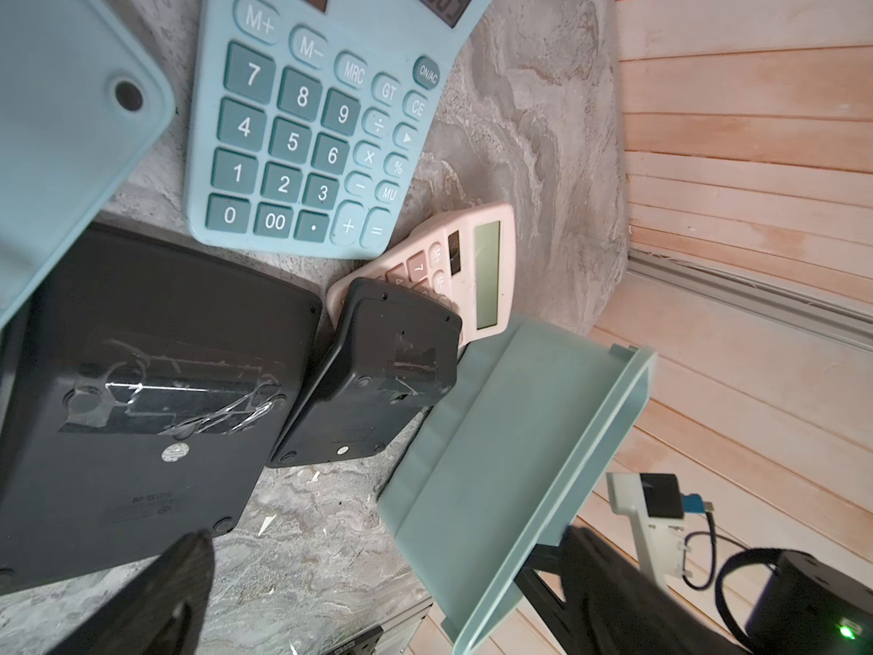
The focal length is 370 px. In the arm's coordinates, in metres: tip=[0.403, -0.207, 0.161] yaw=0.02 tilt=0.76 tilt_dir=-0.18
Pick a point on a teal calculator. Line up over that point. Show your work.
Teal calculator: pixel (320, 78)
Spot straight below the gripper: (215, 347)
Offset right in the image ≈ 0.071 m
Offset up in the image ≈ 0.092 m
Image right, in the arm's axes = (cos(yaw), sin(yaw)) = (cos(0.02), sin(0.02)) = (1.000, 0.020)
Image up, in the arm's axes = (-sin(yaw), cos(yaw)) = (-0.020, 1.000)
Move = offset right * image right + offset up * image up = 0.071 * (1.000, 0.020) + 0.092 * (-0.020, 1.000) = (0.069, 0.093) m
New position = tip + move = (0.403, -0.207) + (0.069, 0.093) = (0.472, -0.114) m
Distance to move = sqrt(0.069^2 + 0.093^2) = 0.116 m
Already lined up (within 0.02 m)? 0.116 >= 0.02, so no
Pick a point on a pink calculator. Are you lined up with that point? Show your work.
Pink calculator: pixel (455, 257)
Spot straight below the gripper: (215, 347)
Offset right in the image ≈ 0.166 m
Offset up in the image ≈ -0.009 m (measured in the arm's xy plane; from this camera angle, the point appears above the landing spot)
Image right, in the arm's axes = (cos(yaw), sin(yaw)) = (cos(0.02), sin(0.02)) = (1.000, 0.020)
Image up, in the arm's axes = (-sin(yaw), cos(yaw)) = (-0.020, 1.000)
Move = offset right * image right + offset up * image up = 0.166 * (1.000, 0.020) + (-0.009) * (-0.020, 1.000) = (0.166, -0.006) m
New position = tip + move = (0.403, -0.207) + (0.166, -0.006) = (0.569, -0.213) m
Distance to move = sqrt(0.166^2 + (-0.006)^2) = 0.166 m
Lined up (within 0.02 m)? 0.166 >= 0.02, so no
